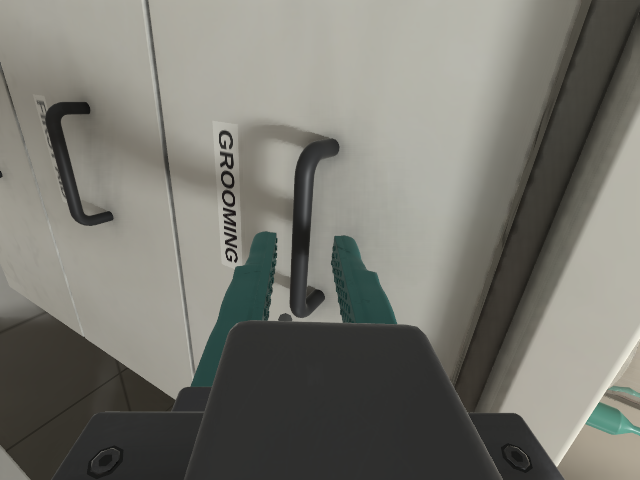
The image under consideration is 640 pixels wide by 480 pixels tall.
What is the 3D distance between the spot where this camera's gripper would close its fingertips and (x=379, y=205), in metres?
0.048

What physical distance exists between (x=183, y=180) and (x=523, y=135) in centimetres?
22.3

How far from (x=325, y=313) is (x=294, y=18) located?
0.177 metres

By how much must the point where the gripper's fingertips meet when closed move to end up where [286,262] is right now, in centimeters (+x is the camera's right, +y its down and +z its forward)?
(-1.6, 1.2, 5.6)

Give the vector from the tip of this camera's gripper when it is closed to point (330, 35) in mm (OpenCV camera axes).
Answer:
(13, -106, -11)

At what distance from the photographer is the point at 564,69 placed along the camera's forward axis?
13.9 cm

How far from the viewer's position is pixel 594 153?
12.0 cm

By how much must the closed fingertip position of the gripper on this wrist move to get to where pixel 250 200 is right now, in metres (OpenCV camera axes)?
(-0.040, -0.032, 0.052)

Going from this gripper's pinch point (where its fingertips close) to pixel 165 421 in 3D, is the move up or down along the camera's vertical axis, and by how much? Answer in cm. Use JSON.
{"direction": "down", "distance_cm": 2.8}

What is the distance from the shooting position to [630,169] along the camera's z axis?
0.106 m

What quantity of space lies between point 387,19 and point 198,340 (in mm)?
306

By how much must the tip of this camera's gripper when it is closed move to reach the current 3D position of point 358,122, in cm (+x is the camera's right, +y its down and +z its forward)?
(2.8, -6.6, -0.3)

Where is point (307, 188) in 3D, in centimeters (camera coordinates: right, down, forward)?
(-0.6, -2.6, 15.8)

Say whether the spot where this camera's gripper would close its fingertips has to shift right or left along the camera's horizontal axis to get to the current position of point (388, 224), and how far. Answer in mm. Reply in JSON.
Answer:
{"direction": "right", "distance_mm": 46}

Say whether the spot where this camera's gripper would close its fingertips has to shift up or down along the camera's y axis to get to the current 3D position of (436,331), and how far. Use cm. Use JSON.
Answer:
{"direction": "down", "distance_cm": 4.9}

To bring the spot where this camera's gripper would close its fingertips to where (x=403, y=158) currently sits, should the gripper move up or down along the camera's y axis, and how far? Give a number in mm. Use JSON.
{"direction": "up", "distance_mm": 46}

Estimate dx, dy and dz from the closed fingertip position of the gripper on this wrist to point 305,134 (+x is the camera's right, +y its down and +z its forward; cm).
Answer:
(0.0, -6.5, 1.5)

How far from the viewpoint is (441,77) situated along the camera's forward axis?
141 mm

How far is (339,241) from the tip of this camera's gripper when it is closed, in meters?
0.021

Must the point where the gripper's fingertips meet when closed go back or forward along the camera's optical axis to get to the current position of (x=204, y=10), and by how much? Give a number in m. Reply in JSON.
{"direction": "forward", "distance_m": 0.019}
